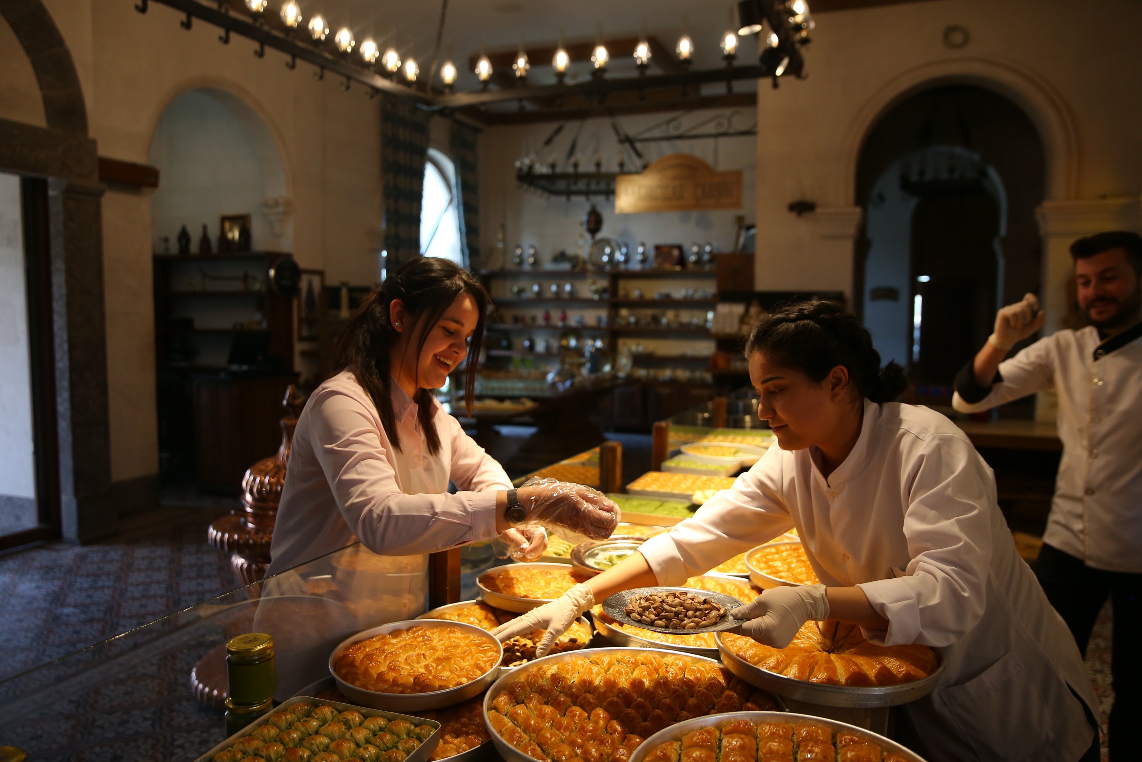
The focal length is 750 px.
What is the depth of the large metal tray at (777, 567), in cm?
194.0
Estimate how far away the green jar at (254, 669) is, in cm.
127.0
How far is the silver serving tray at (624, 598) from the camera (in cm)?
149.4
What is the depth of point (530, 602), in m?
1.779
